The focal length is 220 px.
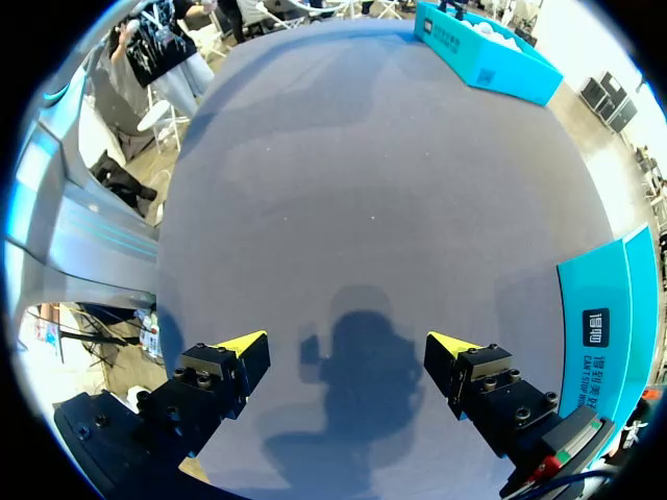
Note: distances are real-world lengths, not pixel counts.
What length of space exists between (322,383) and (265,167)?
0.994 ft

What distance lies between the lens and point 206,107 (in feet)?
1.176

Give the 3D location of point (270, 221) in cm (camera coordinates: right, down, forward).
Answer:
(-10.1, -4.5, 27.0)

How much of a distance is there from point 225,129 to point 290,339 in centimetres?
39.2

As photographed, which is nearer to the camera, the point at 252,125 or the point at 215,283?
the point at 215,283

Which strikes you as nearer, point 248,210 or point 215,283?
point 215,283

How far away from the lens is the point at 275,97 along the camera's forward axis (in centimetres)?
33.6

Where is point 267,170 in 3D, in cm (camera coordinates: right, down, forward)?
(-11.9, -12.6, 29.0)

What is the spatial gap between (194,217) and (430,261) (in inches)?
13.78

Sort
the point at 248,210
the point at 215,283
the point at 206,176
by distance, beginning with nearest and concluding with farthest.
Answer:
the point at 215,283, the point at 248,210, the point at 206,176

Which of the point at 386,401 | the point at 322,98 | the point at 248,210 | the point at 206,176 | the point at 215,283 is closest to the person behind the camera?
the point at 386,401

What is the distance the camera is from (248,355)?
8.6cm

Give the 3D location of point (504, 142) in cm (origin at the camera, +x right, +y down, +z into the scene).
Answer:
(28.2, -20.5, 28.0)

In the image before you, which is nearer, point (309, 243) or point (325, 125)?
point (309, 243)

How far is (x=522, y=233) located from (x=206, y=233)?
18.15 inches

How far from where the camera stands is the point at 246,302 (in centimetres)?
24.7

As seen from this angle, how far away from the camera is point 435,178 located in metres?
0.269

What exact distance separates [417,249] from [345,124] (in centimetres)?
22.3

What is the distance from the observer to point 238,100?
0.348 m

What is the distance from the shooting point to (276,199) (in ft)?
0.908

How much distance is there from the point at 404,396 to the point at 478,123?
0.445 meters

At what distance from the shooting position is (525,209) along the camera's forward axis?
250 mm

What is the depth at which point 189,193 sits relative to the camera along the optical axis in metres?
0.296
